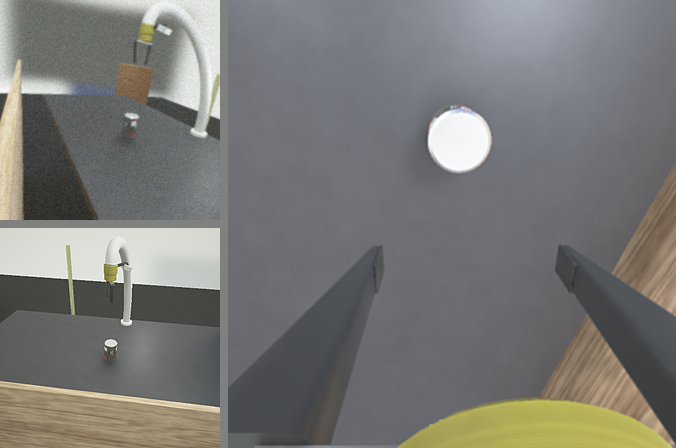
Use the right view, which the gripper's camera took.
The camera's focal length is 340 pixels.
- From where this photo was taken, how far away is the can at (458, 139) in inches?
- Its depth is about 15.4 inches.
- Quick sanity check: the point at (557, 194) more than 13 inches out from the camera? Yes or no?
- Yes.
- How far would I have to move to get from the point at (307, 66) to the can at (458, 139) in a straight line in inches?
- About 9.5 inches.
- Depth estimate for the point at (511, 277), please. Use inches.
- Somewhere near 23.5 inches.
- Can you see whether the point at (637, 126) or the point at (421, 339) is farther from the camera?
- That would be the point at (421, 339).
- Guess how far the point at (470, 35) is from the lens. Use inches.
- About 17.7 inches.
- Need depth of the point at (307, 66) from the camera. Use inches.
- The depth is 17.7 inches.
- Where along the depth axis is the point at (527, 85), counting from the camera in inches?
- About 18.8 inches.
